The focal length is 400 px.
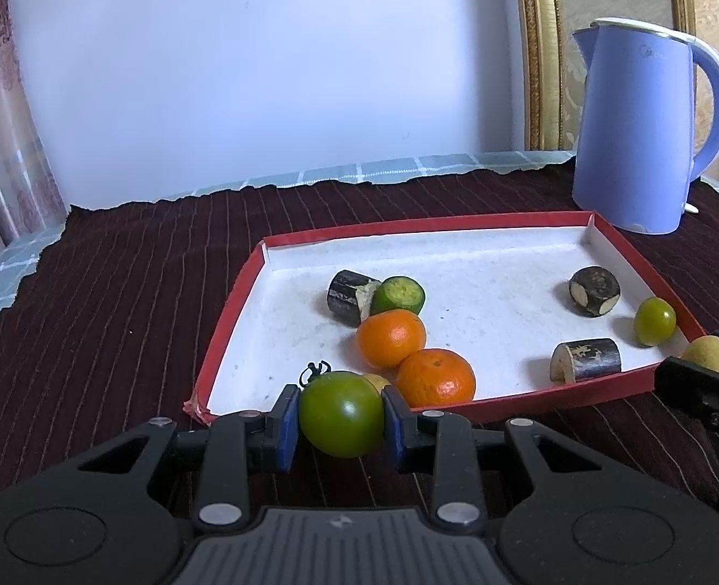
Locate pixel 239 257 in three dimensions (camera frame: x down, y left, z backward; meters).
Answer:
(-0.036, 0.122, -0.400)

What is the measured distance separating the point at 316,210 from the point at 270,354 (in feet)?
0.79

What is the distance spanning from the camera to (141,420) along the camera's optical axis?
235mm

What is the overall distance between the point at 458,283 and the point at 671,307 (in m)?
0.17

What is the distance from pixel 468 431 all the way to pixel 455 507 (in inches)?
1.26

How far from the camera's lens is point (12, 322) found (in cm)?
34.9

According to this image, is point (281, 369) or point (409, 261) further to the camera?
point (409, 261)

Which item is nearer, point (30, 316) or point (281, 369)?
point (281, 369)

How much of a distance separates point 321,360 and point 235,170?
2.439 ft

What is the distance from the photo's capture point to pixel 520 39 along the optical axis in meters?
0.60

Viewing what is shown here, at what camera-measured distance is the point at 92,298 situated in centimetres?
37.1

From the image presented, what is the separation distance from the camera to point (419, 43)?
0.70 metres

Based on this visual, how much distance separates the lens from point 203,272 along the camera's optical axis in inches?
15.19

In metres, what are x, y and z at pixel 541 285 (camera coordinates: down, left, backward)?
(-0.006, -0.148, -0.307)

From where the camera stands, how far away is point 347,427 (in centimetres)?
12.8

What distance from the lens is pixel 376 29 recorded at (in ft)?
2.25

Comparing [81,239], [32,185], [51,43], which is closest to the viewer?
[81,239]

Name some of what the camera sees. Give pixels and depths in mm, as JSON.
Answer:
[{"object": "red tray", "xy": [236, 310], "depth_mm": 284}, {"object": "dark striped tablecloth", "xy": [116, 294], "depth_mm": 369}, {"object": "small green tomato", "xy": [655, 320], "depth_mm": 223}, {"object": "cut green fruit", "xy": [402, 294], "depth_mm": 270}, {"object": "blue electric kettle", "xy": [637, 127], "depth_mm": 325}]
